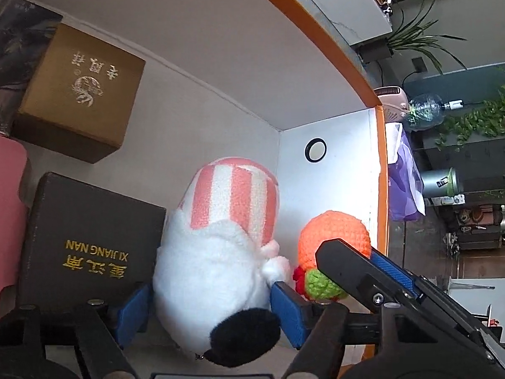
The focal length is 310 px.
Q1. the plush toy at (x=218, y=266) how wide
(A) 3 centimeters
(B) 6 centimeters
A1. (B) 6 centimeters

Q2. Tell me how far into the scene the plush toy at (x=218, y=266) sits, measured from the camera.
(A) 3 centimeters
(B) 2 centimeters
(C) 13 centimeters
(D) 6 centimeters
A2. (C) 13 centimeters

